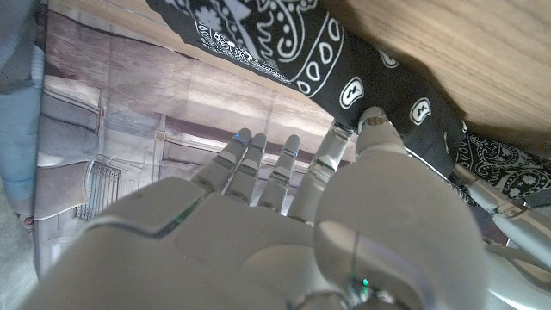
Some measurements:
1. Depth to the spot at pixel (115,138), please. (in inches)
22.8 inches.
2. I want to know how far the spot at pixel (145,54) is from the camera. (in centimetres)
53.5 centimetres.
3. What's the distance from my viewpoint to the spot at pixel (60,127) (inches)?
21.0 inches.
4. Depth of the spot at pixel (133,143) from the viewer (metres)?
0.577 metres.
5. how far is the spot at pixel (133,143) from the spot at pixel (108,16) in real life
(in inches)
11.8 inches.
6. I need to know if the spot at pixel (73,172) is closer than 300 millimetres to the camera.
No.
